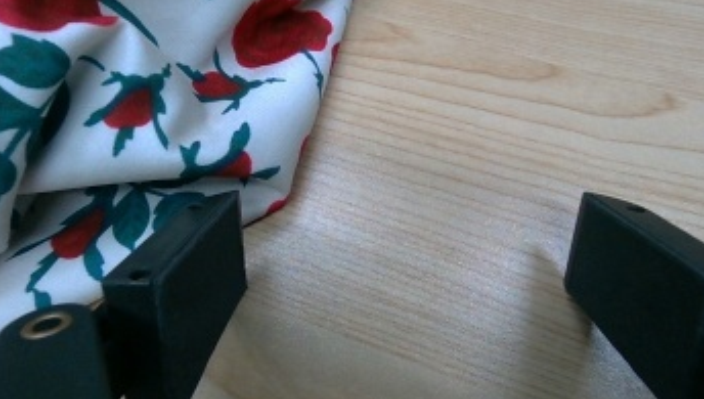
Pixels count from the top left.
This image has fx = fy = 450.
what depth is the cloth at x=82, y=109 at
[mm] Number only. 98
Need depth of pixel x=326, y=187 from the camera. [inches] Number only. 4.7
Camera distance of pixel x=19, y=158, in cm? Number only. 9.1
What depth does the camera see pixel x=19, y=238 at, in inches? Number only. 4.3
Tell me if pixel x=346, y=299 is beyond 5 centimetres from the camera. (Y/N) Y
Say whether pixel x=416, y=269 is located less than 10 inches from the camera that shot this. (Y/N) Y
